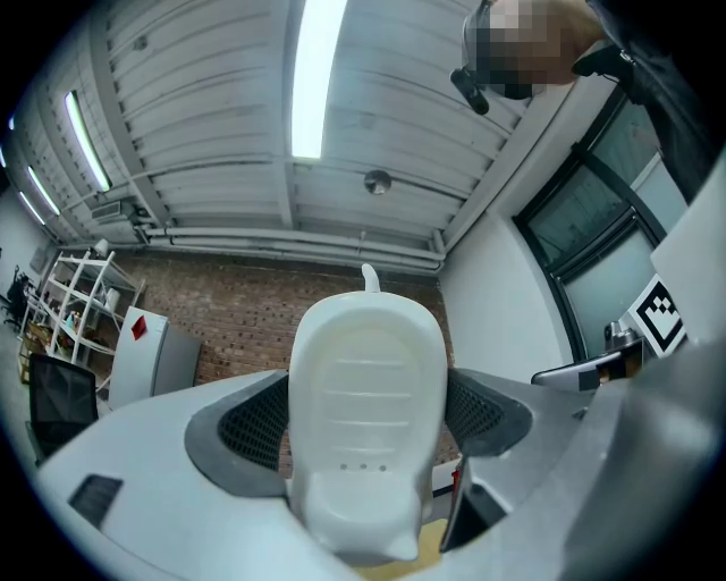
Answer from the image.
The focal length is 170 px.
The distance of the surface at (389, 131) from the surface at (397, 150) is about 0.18 meters.
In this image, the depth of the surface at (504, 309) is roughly 1.22 meters.
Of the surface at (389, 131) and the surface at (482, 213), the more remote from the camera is the surface at (482, 213).
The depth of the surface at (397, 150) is 1.20 meters.
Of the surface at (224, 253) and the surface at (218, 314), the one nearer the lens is the surface at (218, 314).
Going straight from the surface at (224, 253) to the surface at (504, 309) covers 2.96 meters.
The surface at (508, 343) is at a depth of 1.12 meters.
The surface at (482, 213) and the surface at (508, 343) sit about 1.29 meters from each other.
